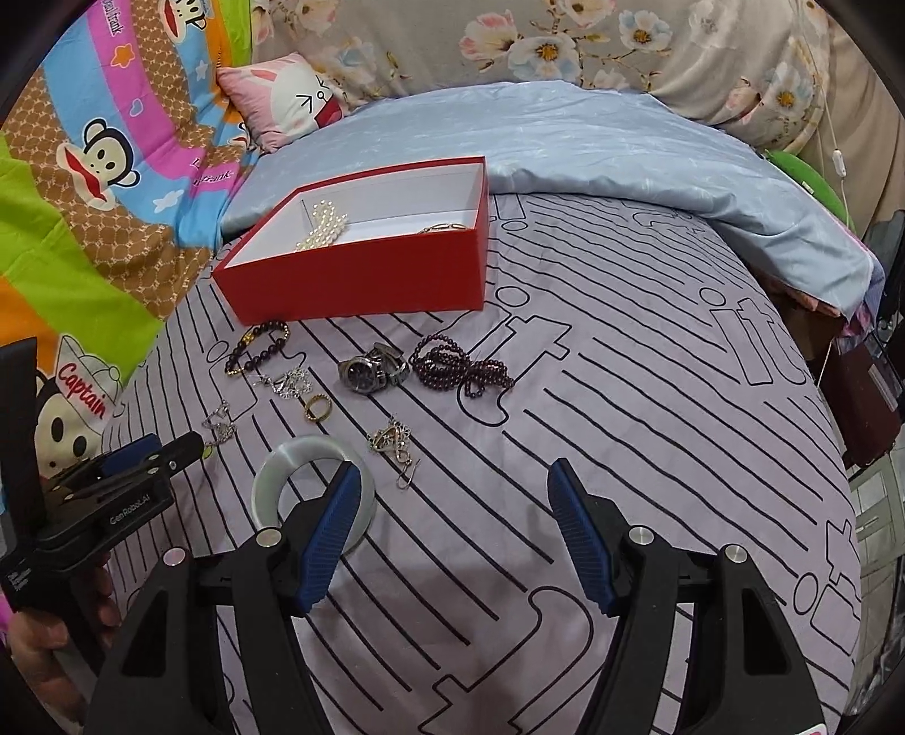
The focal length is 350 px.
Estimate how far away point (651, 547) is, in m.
0.067
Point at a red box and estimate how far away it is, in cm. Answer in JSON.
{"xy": [384, 266], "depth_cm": 22.7}
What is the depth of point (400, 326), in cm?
25.4
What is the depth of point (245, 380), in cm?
24.5
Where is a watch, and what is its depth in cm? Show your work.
Location: (369, 374)
Edge pixels: (346, 386), (402, 355)
Apparent span = sqrt((402 - 346)^2 + (386 - 355)^2) = 64 px
Physical span ≈ 4.2 cm
Depth = focal length * physical span / apparent span = 350 * 4.2 / 64 = 23.0 cm
